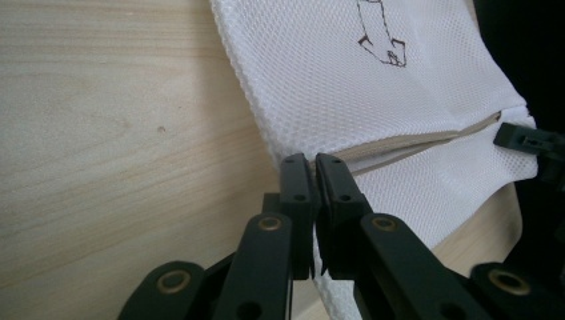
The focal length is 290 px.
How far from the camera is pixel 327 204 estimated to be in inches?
3.25

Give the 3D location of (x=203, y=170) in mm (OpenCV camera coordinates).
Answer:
(-40, 5, 144)

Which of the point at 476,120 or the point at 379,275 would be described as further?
the point at 476,120

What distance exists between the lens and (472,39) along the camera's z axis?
29.1 cm

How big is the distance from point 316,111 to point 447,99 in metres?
0.160

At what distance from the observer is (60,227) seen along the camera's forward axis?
0.112 m

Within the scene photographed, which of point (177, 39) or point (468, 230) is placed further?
point (468, 230)

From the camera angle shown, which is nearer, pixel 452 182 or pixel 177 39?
pixel 177 39

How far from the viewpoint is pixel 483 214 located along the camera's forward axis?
32.9cm

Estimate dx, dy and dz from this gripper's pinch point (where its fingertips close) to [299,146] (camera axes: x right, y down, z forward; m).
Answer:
(-0.002, -0.014, 0.023)

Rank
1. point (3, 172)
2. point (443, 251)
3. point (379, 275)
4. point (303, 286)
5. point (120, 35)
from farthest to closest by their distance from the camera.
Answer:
point (443, 251) → point (303, 286) → point (120, 35) → point (3, 172) → point (379, 275)

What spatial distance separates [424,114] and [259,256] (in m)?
0.202

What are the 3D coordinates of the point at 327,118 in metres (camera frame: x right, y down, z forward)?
(0.025, -0.024, 0.163)

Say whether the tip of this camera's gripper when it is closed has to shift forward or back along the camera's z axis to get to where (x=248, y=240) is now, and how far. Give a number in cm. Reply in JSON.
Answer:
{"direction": "back", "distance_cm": 4.8}

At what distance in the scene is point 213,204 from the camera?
145 millimetres

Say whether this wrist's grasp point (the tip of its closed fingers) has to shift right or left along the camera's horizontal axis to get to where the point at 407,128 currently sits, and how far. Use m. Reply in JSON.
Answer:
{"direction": "right", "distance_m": 0.073}

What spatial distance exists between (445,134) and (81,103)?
0.239 meters

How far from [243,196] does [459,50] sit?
0.877 feet

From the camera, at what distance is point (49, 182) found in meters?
0.112

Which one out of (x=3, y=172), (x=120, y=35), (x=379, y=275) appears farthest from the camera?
(x=120, y=35)

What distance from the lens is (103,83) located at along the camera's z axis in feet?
0.403

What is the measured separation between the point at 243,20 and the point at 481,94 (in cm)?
24.6

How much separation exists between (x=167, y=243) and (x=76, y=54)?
0.293 ft

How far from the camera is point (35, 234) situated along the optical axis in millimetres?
108

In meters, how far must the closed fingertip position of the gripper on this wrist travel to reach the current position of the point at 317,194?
0.022

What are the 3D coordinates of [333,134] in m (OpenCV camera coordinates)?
(0.027, -0.014, 0.156)

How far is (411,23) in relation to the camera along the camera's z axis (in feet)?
0.844
